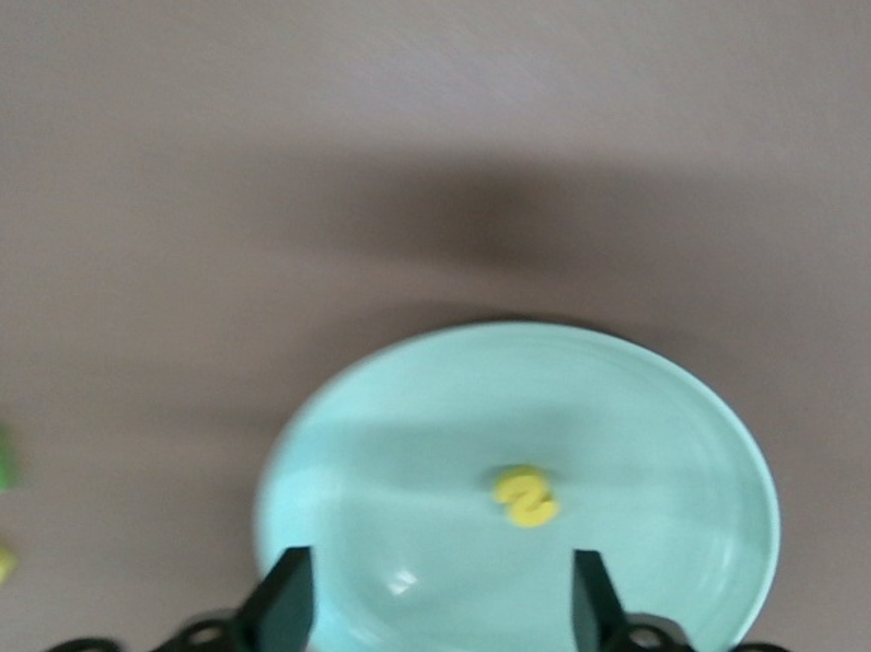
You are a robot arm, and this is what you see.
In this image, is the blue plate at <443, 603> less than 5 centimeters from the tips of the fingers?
nope

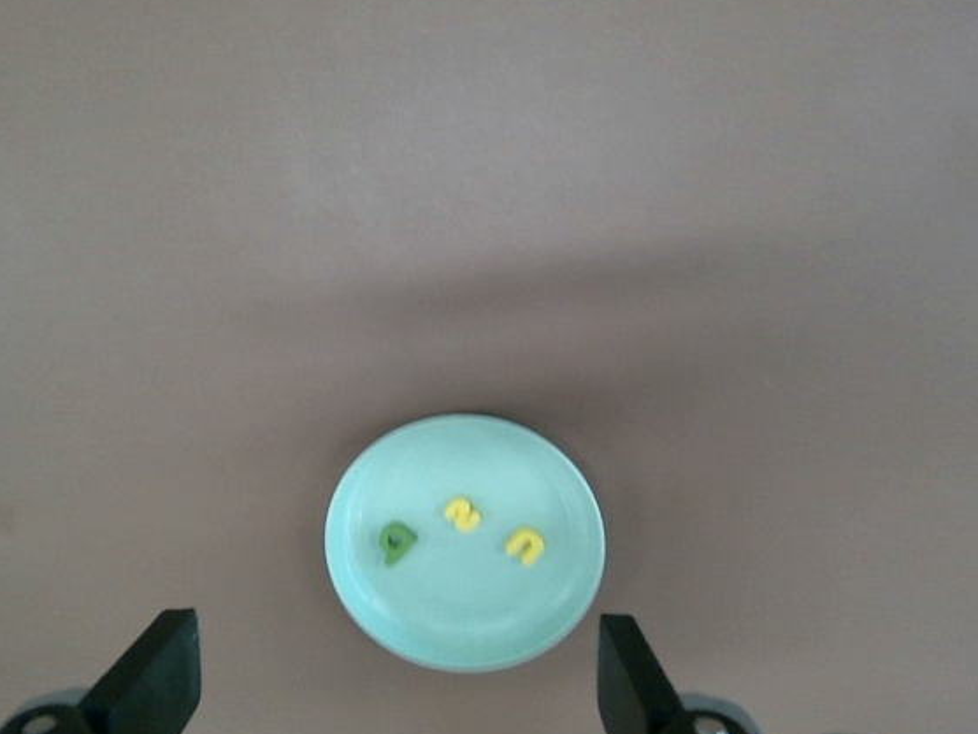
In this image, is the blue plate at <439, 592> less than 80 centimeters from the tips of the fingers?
yep

